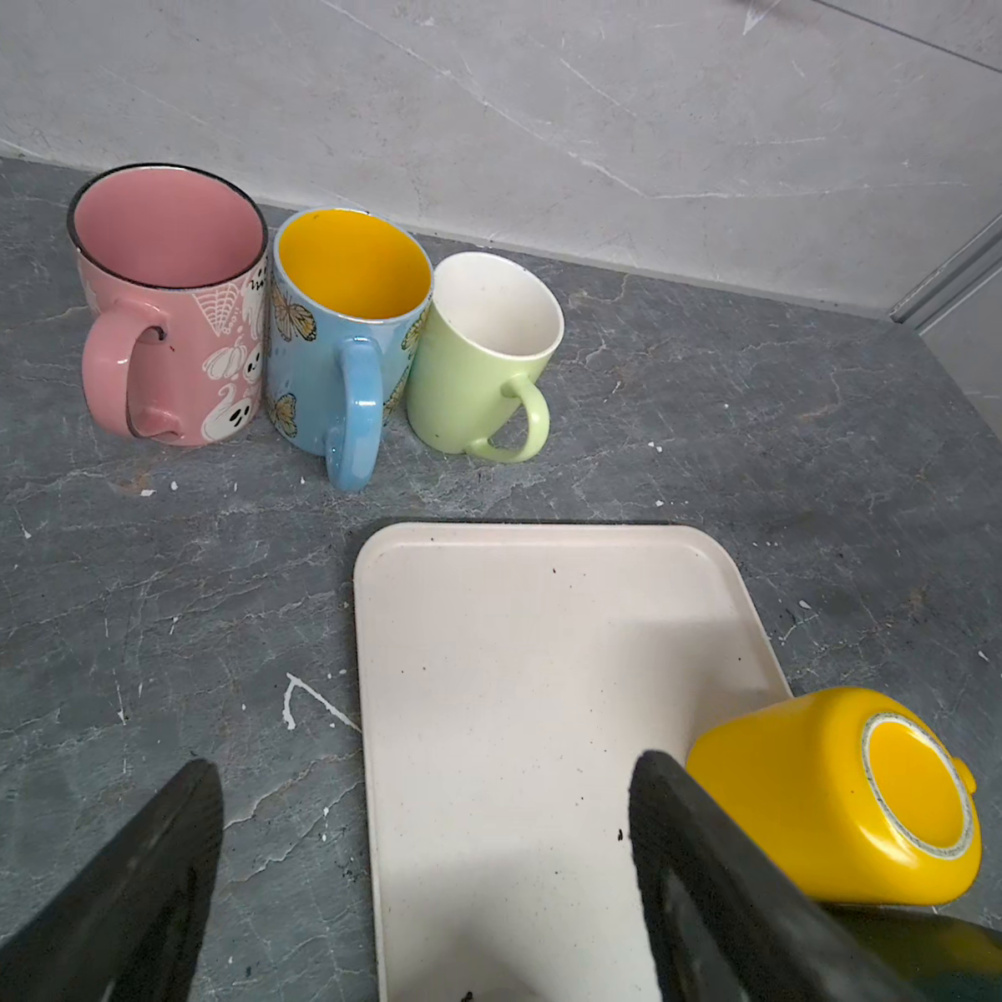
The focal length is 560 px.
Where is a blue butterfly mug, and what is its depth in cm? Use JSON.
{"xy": [354, 273], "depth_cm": 33.3}
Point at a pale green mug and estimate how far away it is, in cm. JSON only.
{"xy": [488, 391], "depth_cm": 32.2}
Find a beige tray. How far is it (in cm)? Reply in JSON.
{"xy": [554, 649], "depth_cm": 33.2}
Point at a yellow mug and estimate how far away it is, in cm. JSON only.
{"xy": [832, 774], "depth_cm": 23.6}
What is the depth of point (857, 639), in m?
0.407
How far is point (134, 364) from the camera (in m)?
0.278
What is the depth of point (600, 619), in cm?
35.2
